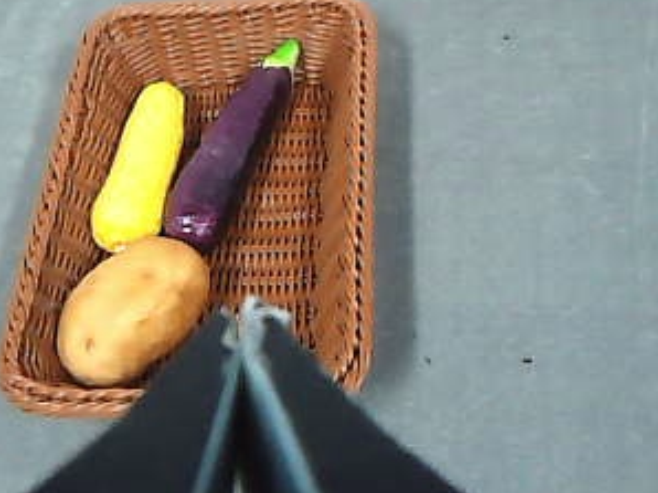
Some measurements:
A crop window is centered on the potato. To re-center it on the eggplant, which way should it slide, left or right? Right.
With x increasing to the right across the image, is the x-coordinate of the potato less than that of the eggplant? Yes.
